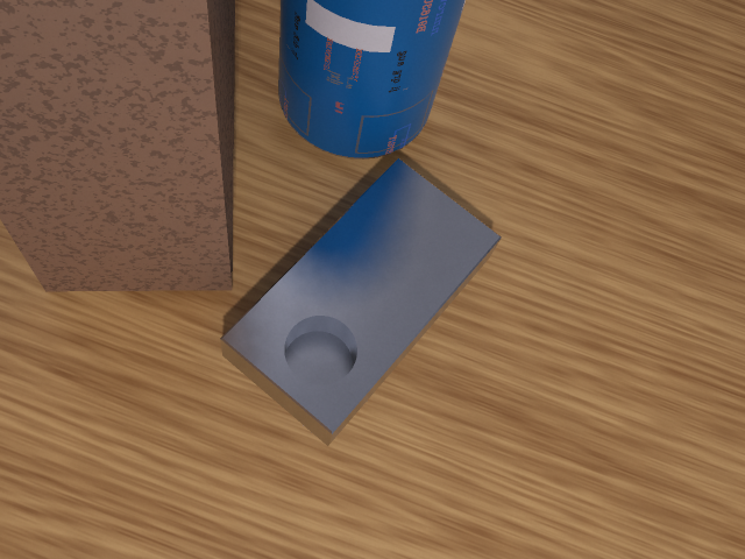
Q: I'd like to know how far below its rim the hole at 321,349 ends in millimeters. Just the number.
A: 13
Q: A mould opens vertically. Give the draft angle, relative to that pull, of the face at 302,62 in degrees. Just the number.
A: 0
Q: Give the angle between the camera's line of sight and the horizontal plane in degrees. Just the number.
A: 66
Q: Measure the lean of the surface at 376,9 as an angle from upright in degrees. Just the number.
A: 0
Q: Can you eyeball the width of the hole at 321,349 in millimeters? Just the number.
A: 21
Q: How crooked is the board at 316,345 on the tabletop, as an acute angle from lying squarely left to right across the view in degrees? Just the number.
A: 51
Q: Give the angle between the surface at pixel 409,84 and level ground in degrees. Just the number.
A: 90
